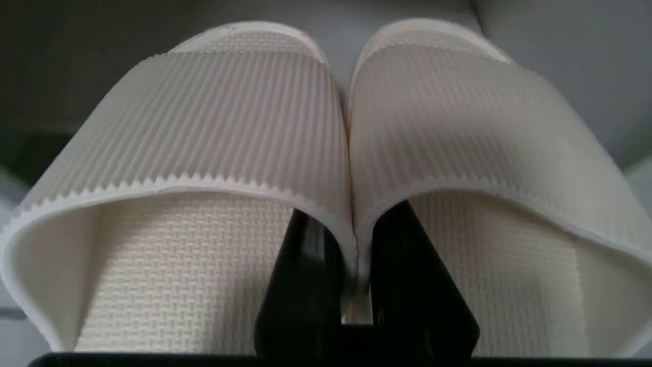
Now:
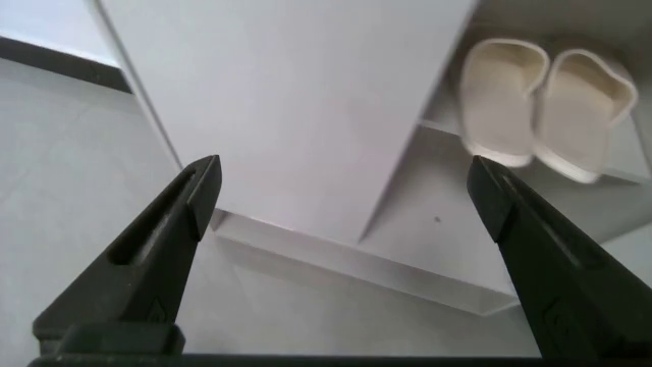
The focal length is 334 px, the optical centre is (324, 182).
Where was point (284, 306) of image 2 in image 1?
out of view
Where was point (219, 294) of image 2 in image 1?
out of view
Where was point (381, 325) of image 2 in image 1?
out of view
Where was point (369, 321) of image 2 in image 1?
out of view
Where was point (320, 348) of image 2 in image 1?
out of view
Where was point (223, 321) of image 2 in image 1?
out of view
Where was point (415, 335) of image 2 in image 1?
out of view
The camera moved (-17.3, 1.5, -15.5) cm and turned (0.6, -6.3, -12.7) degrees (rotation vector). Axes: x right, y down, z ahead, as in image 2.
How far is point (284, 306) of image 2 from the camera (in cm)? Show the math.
Same point in image 1: out of view, so can't triangulate
Depth ≈ 57.9 cm
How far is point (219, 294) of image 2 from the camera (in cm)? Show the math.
Same point in image 1: out of view, so can't triangulate
Depth ≈ 58.5 cm
